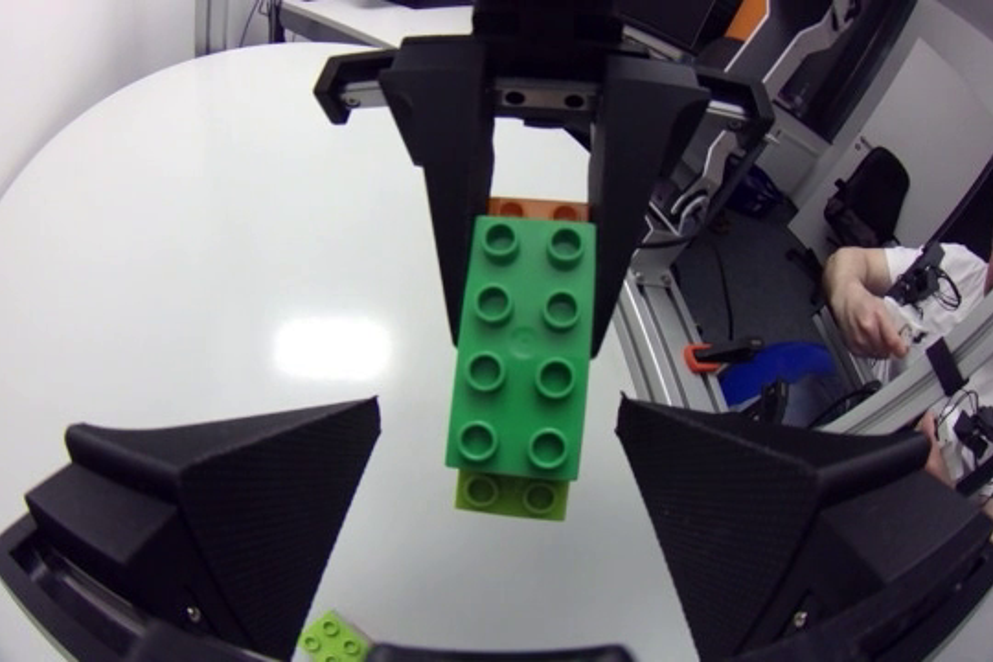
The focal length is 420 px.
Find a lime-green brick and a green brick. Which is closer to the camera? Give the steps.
Lime-green brick: pixel (333, 642), depth ≈ 16.1 cm
Green brick: pixel (525, 331), depth ≈ 9.7 cm
Depths: 9.7 < 16.1
Closer: green brick
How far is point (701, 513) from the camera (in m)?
0.064
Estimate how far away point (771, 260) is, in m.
2.147
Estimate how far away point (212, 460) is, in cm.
4.6
